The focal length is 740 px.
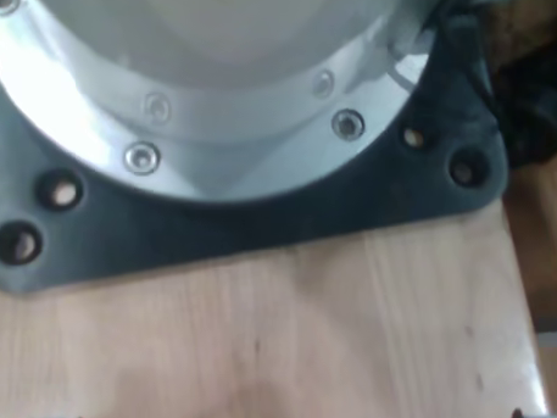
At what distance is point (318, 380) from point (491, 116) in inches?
3.48

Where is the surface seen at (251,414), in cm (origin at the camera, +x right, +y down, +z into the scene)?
(-0.7, 5.5, 19.9)

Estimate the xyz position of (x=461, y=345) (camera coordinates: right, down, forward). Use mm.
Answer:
(51, 38, 205)

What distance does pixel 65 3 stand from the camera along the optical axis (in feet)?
0.38

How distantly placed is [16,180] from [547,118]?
5.69 inches

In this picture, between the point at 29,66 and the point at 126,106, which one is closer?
the point at 126,106

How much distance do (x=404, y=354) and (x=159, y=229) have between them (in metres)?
0.07

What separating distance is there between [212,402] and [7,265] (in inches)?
2.51

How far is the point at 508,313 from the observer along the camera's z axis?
8.17 inches

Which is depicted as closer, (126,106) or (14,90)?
(126,106)

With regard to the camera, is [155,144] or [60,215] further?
[60,215]

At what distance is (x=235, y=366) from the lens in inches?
7.87

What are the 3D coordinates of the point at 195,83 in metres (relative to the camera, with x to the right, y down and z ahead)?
(-0.014, -0.022, 0.130)

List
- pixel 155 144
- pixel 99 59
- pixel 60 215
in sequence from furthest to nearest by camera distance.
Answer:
pixel 60 215
pixel 155 144
pixel 99 59

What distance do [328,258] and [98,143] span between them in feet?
0.22

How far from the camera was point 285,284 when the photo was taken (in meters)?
0.20

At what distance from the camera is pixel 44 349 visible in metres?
0.20

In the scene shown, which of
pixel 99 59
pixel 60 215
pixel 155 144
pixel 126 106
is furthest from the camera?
pixel 60 215

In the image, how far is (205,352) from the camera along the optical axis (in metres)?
0.20

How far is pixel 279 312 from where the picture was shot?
7.99 inches

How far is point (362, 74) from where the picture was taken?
14.9cm

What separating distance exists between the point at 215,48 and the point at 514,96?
121 millimetres

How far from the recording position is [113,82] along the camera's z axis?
0.14m
